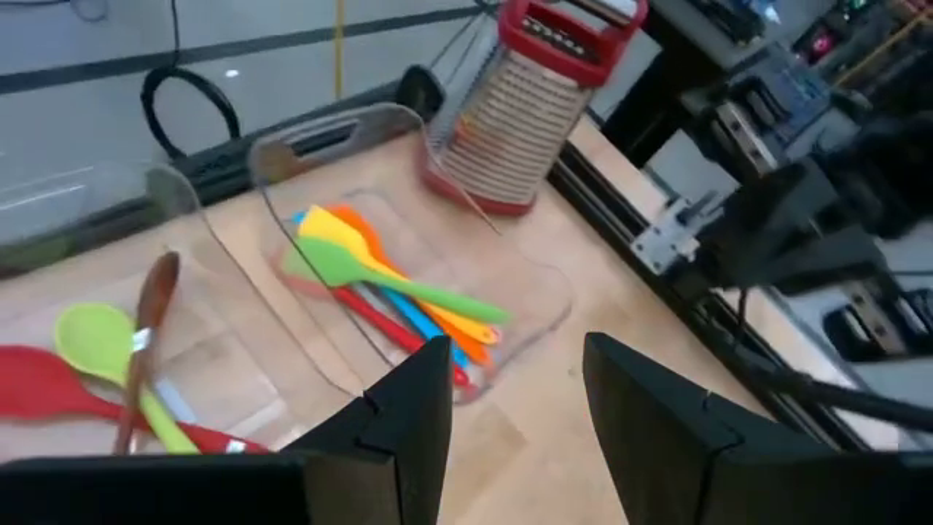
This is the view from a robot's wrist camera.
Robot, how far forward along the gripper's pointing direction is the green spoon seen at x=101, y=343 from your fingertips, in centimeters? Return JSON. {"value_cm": 17.9}
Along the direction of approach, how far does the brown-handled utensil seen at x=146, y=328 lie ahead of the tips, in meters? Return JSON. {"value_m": 0.191}
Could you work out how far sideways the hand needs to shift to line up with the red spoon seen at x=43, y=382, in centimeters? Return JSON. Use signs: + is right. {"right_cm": -28.4}
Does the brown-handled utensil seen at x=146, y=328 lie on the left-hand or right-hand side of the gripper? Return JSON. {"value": "left"}
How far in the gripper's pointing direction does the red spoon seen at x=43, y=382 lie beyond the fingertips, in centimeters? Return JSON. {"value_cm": 15.8}
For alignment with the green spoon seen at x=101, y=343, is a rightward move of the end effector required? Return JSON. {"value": false}
